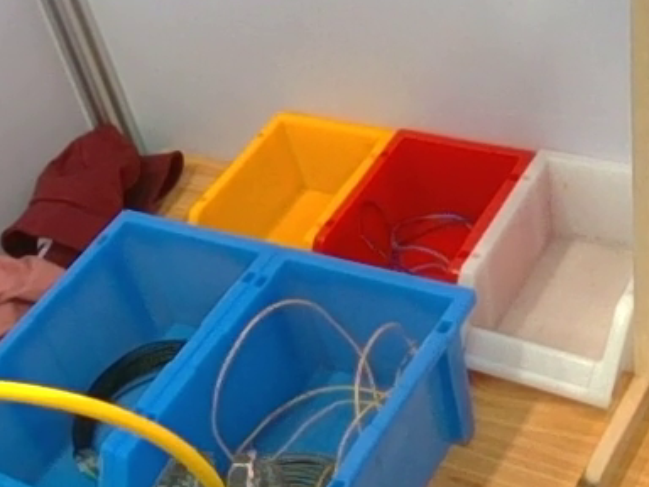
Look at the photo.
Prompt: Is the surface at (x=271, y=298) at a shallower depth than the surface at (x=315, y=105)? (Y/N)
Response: Y

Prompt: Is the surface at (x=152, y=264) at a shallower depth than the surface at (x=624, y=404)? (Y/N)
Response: N

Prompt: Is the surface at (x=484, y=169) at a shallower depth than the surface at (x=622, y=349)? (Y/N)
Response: N

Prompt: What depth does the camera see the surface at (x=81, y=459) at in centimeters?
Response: approximately 81.0 cm

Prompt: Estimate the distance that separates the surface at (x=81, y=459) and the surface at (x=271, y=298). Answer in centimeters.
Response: approximately 19.7 cm

